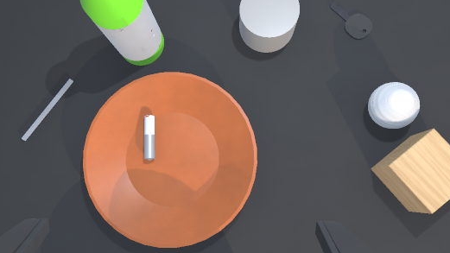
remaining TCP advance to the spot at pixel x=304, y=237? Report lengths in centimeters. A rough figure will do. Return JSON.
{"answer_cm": 20}
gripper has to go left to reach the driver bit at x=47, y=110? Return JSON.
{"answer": true}
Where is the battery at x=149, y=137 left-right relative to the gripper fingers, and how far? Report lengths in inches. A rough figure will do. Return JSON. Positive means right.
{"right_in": -2}
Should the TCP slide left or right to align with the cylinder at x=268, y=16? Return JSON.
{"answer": "right"}
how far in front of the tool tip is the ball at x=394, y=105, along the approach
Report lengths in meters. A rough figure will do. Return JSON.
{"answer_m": 0.21}
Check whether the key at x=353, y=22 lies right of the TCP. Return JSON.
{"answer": true}
